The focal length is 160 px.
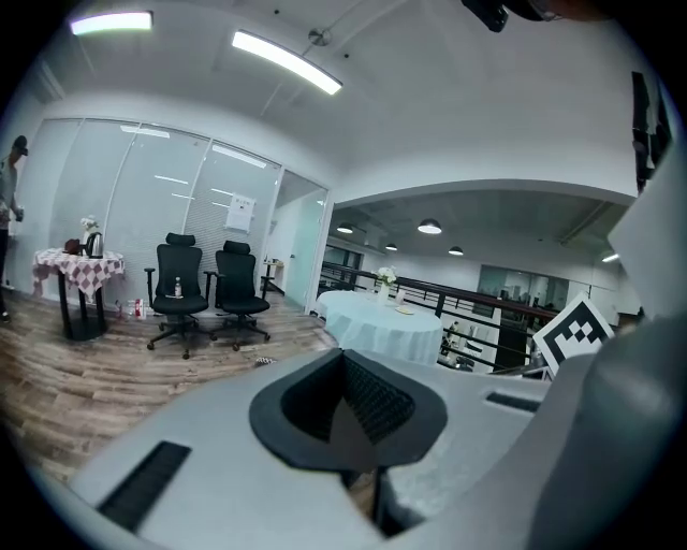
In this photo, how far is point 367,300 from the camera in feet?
4.684

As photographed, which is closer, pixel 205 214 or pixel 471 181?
pixel 471 181

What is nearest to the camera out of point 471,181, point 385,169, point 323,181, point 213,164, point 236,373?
point 236,373

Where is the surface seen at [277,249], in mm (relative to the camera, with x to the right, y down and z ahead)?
(-1746, -608, 4207)

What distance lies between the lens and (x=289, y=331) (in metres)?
2.096

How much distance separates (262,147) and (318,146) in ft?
3.362

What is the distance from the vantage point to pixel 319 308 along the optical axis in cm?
112.9

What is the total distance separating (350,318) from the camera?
900 millimetres

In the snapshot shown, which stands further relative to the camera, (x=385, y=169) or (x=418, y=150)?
(x=385, y=169)

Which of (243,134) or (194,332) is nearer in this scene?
(194,332)

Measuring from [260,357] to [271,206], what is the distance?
198.3cm

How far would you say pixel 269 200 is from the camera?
216.0 centimetres

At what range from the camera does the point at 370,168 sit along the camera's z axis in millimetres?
2379

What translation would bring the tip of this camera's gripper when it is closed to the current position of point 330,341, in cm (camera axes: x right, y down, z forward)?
(-16.7, 87.6, 197.1)

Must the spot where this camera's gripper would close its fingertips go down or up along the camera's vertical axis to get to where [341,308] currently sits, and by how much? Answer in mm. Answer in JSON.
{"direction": "down", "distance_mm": 183}

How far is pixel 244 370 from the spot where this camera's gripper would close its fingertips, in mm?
1564

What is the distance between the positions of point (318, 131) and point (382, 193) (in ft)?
5.742

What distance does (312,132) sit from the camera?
2.327m

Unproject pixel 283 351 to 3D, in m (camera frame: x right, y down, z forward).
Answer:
(-0.622, 0.857, 1.585)

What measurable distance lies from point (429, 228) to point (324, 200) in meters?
2.290

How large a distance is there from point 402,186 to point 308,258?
1.959 metres

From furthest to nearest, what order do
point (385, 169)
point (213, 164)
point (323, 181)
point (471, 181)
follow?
point (323, 181) > point (385, 169) > point (213, 164) > point (471, 181)

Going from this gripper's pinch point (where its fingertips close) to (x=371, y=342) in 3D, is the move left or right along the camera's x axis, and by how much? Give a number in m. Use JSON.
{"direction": "right", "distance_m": 0.157}

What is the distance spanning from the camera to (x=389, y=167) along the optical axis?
6.946 feet

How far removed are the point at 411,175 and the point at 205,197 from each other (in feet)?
8.699

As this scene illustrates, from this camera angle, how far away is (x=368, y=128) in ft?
7.035

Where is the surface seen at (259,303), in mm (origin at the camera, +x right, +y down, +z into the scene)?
(-915, 348, 1667)
